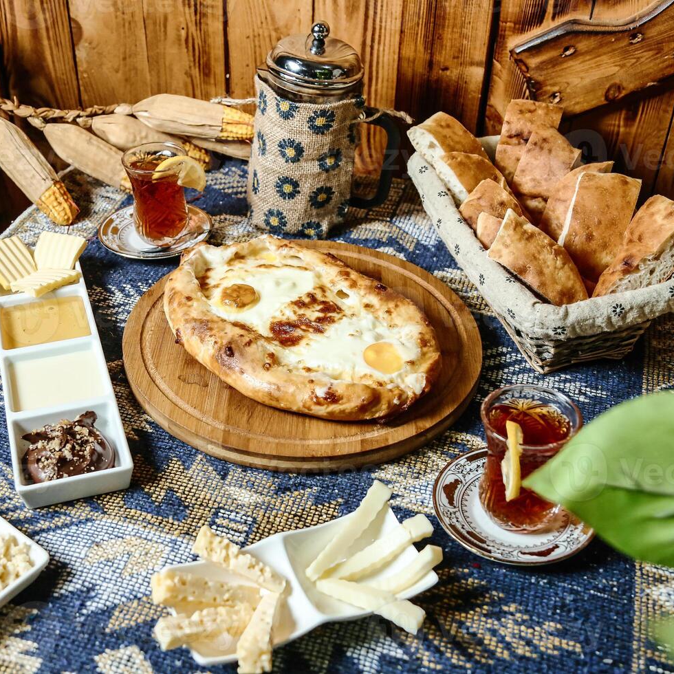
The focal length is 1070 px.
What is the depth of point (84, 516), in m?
0.855
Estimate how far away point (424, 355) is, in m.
0.930
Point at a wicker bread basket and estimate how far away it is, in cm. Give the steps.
Pixel: (540, 316)
Opposite edges: (408, 172), (639, 337)
Apparent size = sqrt((639 - 408)^2 + (337 - 172)^2) = 284 px
Physical size: about 24.6 cm
Distance = focal length * physical size / apparent size = 1070 * 24.6 / 284 = 92.7 cm
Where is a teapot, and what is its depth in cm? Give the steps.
Pixel: (311, 137)
Opposite edges: (301, 236), (321, 21)
Apparent size = sqrt((321 - 301)^2 + (236 - 21)^2) = 216 px
Physical size: about 22.2 cm
Distance = focal length * physical size / apparent size = 1070 * 22.2 / 216 = 110.0 cm
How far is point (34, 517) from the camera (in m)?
0.855
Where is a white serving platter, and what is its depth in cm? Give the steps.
Pixel: (298, 586)
Opposite edges: (191, 649), (413, 546)
Apparent size = sqrt((413 - 191)^2 + (649 - 546)^2) = 245 px
Physical size: about 18.0 cm
Distance = focal length * physical size / apparent size = 1070 * 18.0 / 245 = 78.6 cm
